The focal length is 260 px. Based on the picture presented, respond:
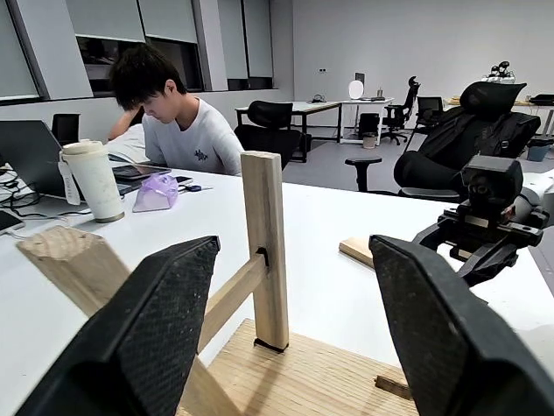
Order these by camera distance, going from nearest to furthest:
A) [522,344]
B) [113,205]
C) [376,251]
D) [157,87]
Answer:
1. [522,344]
2. [376,251]
3. [113,205]
4. [157,87]

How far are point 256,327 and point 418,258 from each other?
0.253 metres

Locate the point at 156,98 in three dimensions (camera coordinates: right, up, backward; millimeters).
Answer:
(-408, 369, -940)

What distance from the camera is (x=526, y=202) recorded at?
0.283 meters

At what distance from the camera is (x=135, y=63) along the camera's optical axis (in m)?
0.905

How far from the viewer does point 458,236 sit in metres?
0.280

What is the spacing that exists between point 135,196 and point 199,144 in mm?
332

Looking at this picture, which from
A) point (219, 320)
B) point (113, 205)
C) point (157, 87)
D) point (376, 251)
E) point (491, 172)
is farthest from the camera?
point (157, 87)

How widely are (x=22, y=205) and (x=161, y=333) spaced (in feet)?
3.269

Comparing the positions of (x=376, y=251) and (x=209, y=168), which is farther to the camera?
(x=209, y=168)

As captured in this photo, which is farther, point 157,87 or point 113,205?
point 157,87

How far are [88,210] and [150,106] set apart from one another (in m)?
0.429

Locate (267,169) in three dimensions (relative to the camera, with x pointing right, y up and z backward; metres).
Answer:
(-0.007, 0.029, -0.202)

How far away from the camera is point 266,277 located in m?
0.244

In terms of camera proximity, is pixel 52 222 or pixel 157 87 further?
pixel 157 87

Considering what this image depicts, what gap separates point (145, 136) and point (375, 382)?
114.8 centimetres

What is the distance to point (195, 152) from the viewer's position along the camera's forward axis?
1.044 metres

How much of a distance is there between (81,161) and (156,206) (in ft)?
0.602

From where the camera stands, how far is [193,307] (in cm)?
7.9

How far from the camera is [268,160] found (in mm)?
200

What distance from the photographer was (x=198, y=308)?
82 mm

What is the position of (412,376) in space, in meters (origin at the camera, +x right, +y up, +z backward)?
(0.036, -0.044, -0.066)

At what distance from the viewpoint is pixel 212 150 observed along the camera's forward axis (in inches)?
41.03
